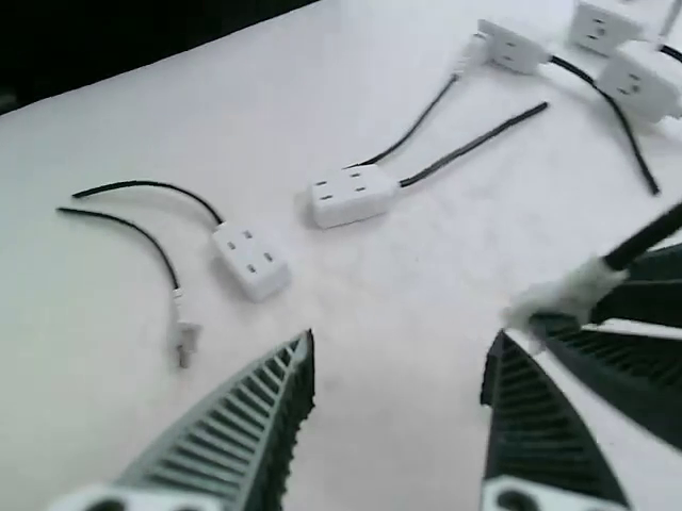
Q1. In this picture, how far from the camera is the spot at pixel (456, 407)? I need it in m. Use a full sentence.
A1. Seen from the camera, the spot at pixel (456, 407) lies at a depth of 0.240 m.

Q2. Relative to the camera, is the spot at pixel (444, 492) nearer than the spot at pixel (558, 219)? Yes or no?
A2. yes

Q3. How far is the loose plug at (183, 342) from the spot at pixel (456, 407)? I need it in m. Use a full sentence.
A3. In the real scene, the loose plug at (183, 342) and the spot at pixel (456, 407) are separated by 0.147 m, point to point.

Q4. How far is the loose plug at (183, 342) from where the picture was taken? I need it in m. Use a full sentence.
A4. The depth of the loose plug at (183, 342) is 0.262 m.

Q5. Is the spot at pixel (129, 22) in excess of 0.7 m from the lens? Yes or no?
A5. no

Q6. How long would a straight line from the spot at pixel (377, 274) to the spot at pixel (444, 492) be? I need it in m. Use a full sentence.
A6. The real-world distance between the spot at pixel (377, 274) and the spot at pixel (444, 492) is approximately 0.120 m.

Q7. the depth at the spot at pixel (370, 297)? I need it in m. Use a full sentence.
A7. The camera sees the spot at pixel (370, 297) at a depth of 0.278 m.

